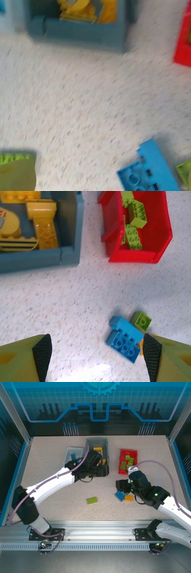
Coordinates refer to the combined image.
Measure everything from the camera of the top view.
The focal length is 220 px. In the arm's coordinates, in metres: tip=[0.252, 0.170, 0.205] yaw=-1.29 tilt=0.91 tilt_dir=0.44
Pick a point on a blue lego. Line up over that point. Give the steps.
Blue lego: at (147, 186)
Spot straight below the gripper: (142, 183)
Offset right in the picture ≈ 0.005 m
Offset up in the picture ≈ -0.004 m
Picture right, in the arm's axes = (cos(yaw), sin(yaw)) = (cos(-1.29), sin(-1.29)) = (0.277, -0.961)
Picture up, in the arm's axes = (-sin(yaw), cos(yaw)) = (0.961, 0.277)
Move = offset right × picture right + offset up × picture up = 0.005 × (0.277, -0.961) + (-0.004) × (0.961, 0.277) = (-0.002, -0.006) m
New position = tip + move = (0.252, 0.170) + (-0.002, -0.006) = (0.250, 0.164) m
Length of the move = √((-0.002)² + (-0.006)²) = 0.006 m
Lined up to begin with (within 0.02 m)? 0.006 < 0.02, so yes
